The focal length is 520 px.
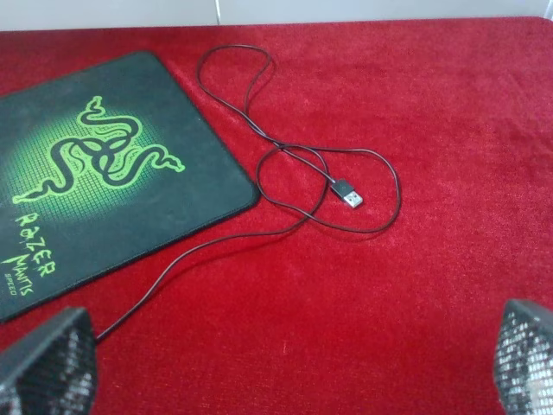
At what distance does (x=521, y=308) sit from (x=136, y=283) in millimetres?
348

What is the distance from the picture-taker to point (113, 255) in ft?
1.417

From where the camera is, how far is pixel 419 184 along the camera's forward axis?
1.536 ft

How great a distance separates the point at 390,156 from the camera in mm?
492

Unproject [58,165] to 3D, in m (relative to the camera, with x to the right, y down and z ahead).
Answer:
(-0.207, -0.043, 0.502)

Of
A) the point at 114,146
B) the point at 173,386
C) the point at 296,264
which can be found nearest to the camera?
the point at 173,386

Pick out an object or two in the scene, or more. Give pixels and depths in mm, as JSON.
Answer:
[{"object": "red worktop", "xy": [449, 129], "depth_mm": 512}]

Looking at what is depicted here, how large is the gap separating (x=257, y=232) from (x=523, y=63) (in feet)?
1.184

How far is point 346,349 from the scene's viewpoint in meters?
0.373

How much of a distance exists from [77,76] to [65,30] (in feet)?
0.363

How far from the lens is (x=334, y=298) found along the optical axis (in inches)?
15.72

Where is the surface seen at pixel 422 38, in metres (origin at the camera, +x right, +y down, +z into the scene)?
(0.173, -0.201, 0.612)

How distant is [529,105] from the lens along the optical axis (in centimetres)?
52.9

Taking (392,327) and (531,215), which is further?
(531,215)

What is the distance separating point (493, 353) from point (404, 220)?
12.6 cm

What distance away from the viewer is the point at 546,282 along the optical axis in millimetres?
399

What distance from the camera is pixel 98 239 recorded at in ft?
1.454

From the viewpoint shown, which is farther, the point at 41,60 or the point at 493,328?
the point at 41,60
